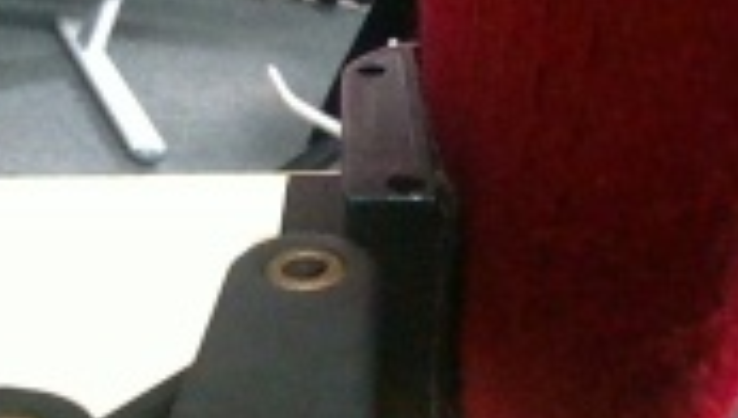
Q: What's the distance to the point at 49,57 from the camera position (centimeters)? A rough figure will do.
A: 185
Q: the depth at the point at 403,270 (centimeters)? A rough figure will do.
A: 8
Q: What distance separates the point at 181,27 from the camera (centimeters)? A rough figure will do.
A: 223
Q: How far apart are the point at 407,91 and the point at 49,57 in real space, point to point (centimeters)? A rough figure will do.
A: 189
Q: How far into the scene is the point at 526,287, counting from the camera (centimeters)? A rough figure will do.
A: 7
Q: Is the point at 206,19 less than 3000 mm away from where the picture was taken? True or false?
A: true
